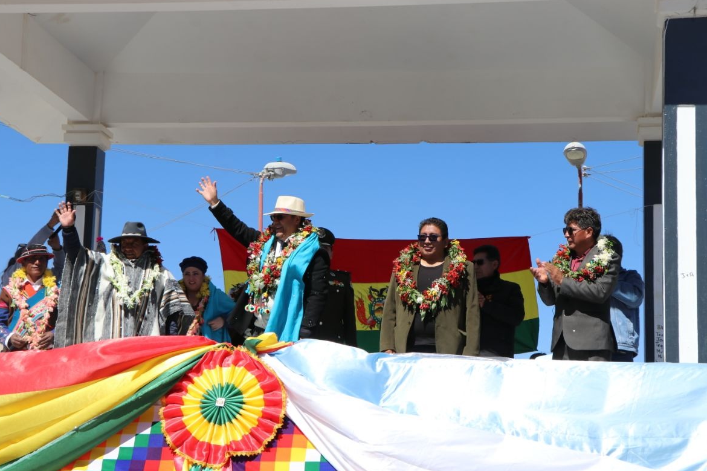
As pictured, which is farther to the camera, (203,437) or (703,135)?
(703,135)

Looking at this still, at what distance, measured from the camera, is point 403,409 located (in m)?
4.31

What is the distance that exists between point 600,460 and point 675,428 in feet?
1.57

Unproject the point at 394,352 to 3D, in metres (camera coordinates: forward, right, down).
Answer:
(5.93, 0.27, 0.78)

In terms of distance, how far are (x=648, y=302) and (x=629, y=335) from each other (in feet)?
9.30

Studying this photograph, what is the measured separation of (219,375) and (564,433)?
1.68 m

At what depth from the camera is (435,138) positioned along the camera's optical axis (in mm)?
9403

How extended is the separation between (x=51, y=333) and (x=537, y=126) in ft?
17.1

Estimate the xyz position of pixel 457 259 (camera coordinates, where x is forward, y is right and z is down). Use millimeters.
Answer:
(6030, 701, 159)

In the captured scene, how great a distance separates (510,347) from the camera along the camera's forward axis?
21.5ft

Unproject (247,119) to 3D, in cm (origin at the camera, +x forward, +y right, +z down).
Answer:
(884, -104, -114)

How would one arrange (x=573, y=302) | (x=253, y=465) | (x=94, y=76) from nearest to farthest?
(x=253, y=465) < (x=573, y=302) < (x=94, y=76)

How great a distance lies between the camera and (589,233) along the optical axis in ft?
18.9

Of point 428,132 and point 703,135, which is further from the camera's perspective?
point 428,132

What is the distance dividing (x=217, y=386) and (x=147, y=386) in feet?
1.12

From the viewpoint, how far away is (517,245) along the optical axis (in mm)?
10079

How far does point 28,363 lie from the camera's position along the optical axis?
4.53 meters

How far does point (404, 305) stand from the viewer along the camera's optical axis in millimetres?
6029

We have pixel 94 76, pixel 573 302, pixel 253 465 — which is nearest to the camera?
pixel 253 465

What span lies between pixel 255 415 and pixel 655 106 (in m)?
5.60

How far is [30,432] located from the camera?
4325mm

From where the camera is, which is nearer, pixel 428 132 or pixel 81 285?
pixel 81 285

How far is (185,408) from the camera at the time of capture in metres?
4.37
